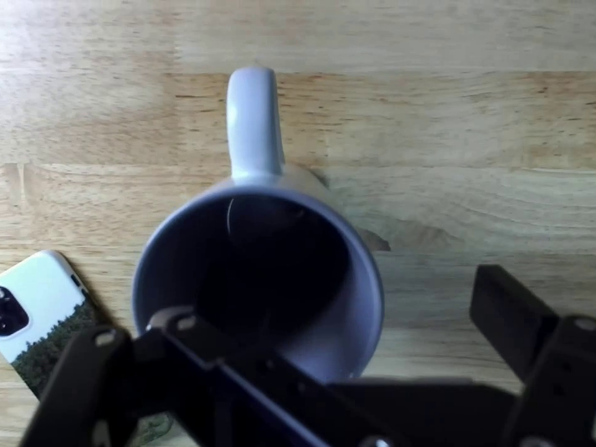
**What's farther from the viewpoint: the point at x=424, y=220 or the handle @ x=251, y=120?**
point at x=424, y=220

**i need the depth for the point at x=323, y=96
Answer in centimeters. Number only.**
25.5

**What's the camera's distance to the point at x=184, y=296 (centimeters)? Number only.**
18.8

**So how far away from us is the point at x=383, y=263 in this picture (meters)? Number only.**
0.281

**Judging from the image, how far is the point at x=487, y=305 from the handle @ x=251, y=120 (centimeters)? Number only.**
10.0

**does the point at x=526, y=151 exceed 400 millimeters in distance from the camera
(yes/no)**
No

